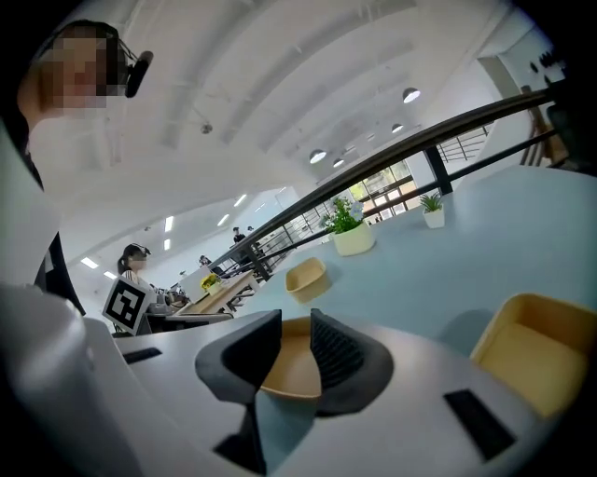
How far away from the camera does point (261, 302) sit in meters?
0.46

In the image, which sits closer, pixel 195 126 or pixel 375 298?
pixel 375 298

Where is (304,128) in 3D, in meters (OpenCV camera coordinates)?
(0.225, -3.542, 3.682)

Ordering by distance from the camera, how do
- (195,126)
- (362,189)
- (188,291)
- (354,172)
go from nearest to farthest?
(354,172) → (188,291) → (195,126) → (362,189)

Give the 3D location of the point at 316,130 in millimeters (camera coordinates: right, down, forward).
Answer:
(641, -3680, 3940)

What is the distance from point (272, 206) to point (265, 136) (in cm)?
285.6

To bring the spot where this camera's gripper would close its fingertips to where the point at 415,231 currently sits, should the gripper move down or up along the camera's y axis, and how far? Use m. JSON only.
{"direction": "up", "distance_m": 0.081}

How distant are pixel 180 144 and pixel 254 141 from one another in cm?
198.1

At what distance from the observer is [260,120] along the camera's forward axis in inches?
111.35

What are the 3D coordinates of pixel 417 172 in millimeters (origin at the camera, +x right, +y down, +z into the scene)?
(5065, -2917, 4527)

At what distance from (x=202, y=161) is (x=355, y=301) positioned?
13.091 feet

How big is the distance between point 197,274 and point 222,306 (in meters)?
0.47

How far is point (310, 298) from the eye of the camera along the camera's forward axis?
1.058ft

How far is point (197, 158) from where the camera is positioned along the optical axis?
259.7 cm

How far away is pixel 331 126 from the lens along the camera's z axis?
12.761 feet

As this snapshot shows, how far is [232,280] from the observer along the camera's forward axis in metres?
1.12

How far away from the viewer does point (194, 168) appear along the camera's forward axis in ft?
8.48

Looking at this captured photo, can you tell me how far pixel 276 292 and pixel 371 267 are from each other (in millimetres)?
322

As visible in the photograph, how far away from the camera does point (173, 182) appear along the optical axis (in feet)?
7.28

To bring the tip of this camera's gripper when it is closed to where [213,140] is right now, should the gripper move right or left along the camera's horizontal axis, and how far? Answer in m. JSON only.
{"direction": "left", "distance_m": 1.996}

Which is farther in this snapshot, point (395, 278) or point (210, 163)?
point (210, 163)

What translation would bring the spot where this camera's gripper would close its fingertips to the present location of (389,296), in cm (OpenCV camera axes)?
(16.1, 3.9, 9.7)

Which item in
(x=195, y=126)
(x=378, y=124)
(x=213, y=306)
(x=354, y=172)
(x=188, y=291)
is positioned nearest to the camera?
(x=354, y=172)

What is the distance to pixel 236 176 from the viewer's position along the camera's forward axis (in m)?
3.38

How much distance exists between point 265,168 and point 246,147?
2.864ft

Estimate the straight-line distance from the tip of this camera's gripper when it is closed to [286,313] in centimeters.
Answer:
25.2

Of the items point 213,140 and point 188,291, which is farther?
point 213,140
